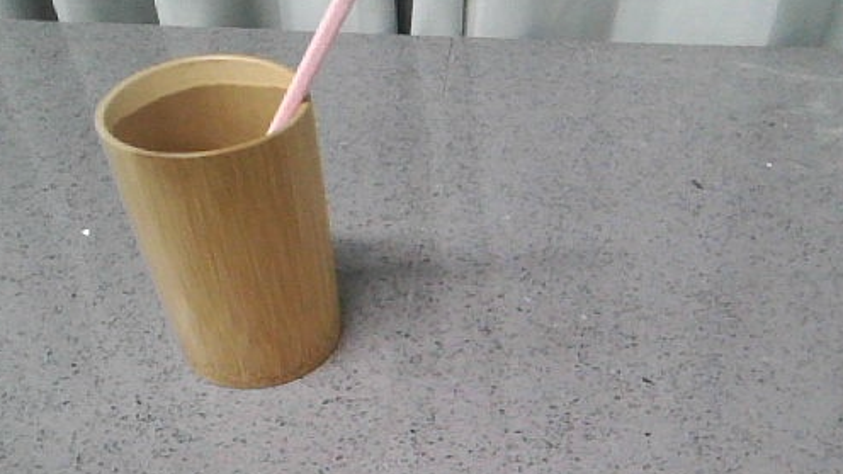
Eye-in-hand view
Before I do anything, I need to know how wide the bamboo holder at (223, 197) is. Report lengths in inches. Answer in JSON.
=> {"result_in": 3.1}
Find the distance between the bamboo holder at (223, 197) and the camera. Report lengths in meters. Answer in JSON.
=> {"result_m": 0.316}
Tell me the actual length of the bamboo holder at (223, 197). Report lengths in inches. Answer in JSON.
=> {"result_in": 5.7}
